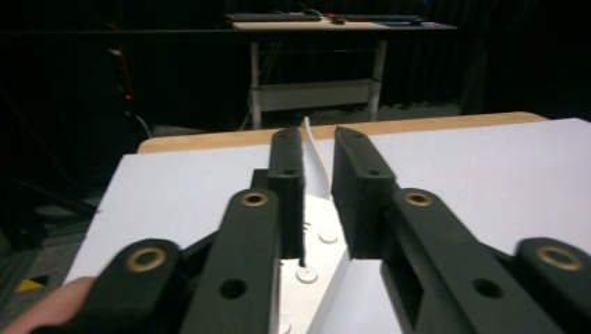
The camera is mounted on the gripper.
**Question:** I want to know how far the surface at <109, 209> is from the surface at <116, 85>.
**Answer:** ~120.0 cm.

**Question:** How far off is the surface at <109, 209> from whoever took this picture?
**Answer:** ~31.9 cm.

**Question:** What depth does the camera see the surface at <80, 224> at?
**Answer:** ~132.2 cm.

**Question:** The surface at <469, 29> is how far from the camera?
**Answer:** ~130.2 cm.

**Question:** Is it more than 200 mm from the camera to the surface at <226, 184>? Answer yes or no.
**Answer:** Yes.

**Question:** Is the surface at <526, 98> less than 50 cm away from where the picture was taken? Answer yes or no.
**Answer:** No.

